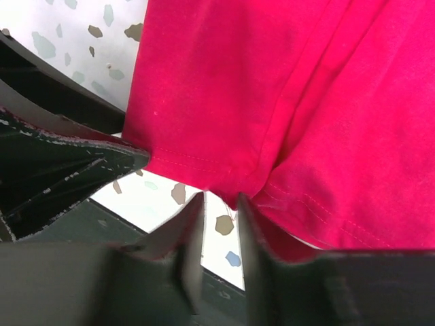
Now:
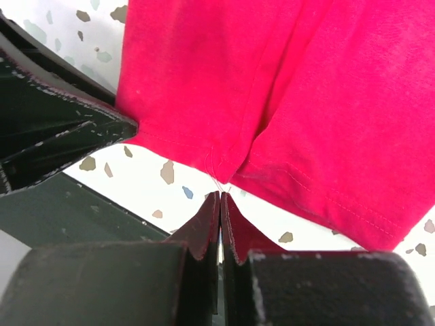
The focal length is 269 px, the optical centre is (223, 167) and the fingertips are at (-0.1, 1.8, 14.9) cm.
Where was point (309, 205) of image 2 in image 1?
[324, 236]
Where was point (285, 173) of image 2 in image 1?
[302, 204]
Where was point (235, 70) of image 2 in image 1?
[255, 99]
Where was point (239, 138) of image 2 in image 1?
[257, 167]
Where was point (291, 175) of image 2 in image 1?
[308, 207]
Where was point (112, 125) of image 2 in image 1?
[123, 159]
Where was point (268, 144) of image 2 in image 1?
[287, 176]
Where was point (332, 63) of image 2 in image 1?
[360, 100]
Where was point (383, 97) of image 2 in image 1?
[410, 135]
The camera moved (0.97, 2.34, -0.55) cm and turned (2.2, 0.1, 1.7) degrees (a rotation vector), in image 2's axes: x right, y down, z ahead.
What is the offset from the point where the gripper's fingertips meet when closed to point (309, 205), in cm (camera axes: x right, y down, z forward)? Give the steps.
In image 1: (324, 236)
Lens distortion: small
Corrected for the turn = (324, 236) rotated by (-2.2, -0.1, -1.7) degrees = (327, 244)
Shift in y = 244 - 205 = 39 px
Pixels from centre = 244 - 167 = 77 px
Depth = (focal length · move down - pixels from centre · move ahead) / shift = (269 · 2.34 - 77 · (-0.55)) / 39 = (629.46 - (-42.35)) / 39 = 671.81 / 39 = 17.2 cm
Right of the camera = (x - centre x) · depth / focal length = (309 - 223) · 17.2 / 269 = 5.5 cm
Down from the camera = (y - centre y) · depth / focal length = (205 - 167) · 17.2 / 269 = 2.4 cm
From the fingertips = (right, down, depth) - fingertips = (5.5, 2.4, 17.2) - (-0.1, 1.8, 14.9) = (5.6, 0.6, 2.3) cm
If I closed now, would that point be between the fingertips? no
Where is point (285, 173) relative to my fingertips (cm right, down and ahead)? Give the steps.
In image 1: (302, 204)
Lens distortion: small
Corrected for the turn = (302, 204) rotated by (-2.2, -0.1, -1.7) degrees = (303, 212)
Shift in y = 212 - 173 = 39 px
Pixels from centre = 212 - 167 = 45 px
Depth = (focal length · move down - pixels from centre · move ahead) / shift = (269 · 2.34 - 45 · (-0.55)) / 39 = (629.46 - (-24.75)) / 39 = 654.21 / 39 = 16.8 cm
Right of the camera = (x - centre x) · depth / focal length = (285 - 223) · 16.8 / 269 = 3.9 cm
Down from the camera = (y - centre y) · depth / focal length = (173 - 167) · 16.8 / 269 = 0.4 cm
From the fingertips = (right, down, depth) - fingertips = (3.9, 0.4, 16.8) - (-0.1, 1.8, 14.9) = (4.0, -1.4, 1.9) cm
If I closed now, would that point be between the fingertips? no
